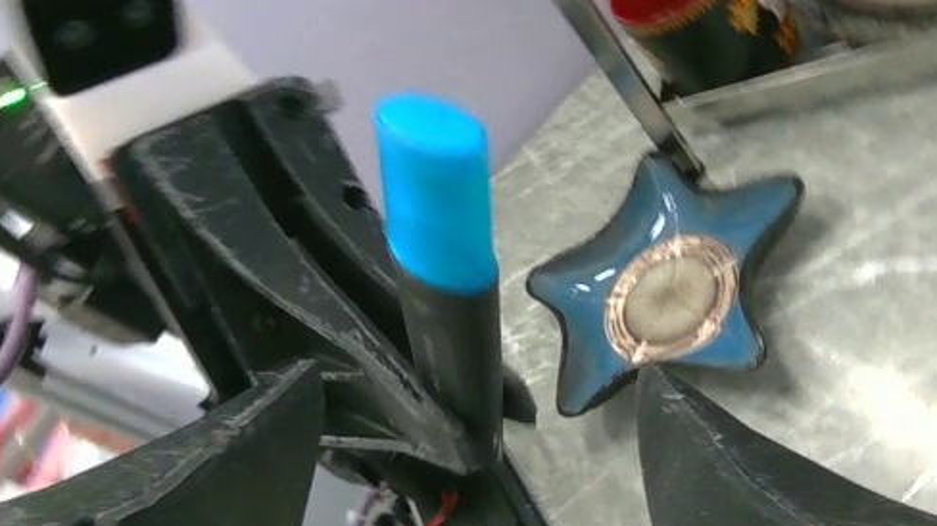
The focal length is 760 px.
### Compared with the spot now at the image centre, does the blue star-shaped dish at pixel <651, 290> slip out of the picture earlier or later when the camera turns left?
Earlier.

### If someone accidentally deleted half the image and the blue star-shaped dish at pixel <651, 290> vanished, which half went, left or right?
Right.

